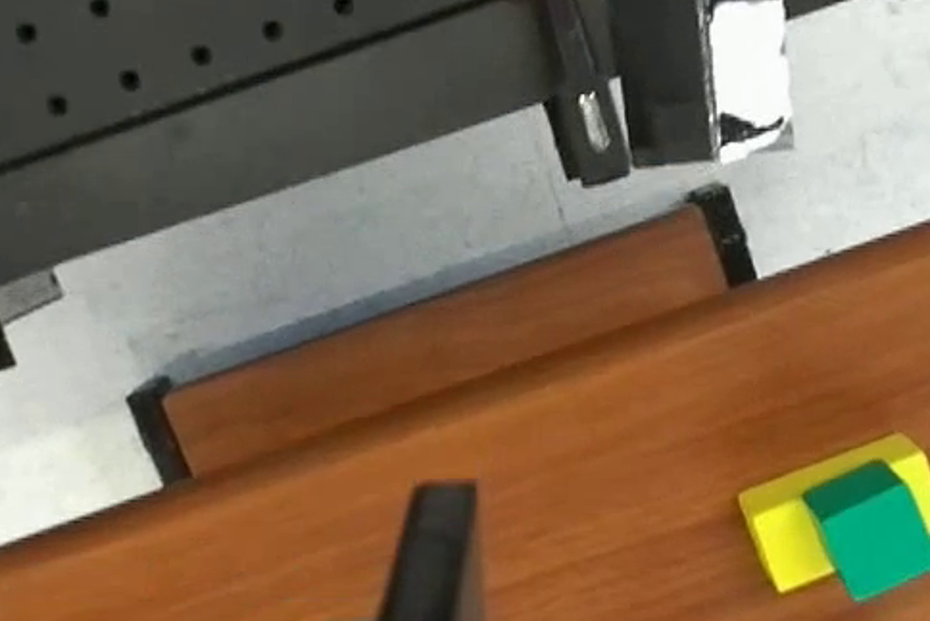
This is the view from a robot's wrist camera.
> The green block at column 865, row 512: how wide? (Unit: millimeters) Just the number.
30
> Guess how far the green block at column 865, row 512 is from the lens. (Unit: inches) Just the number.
17.0
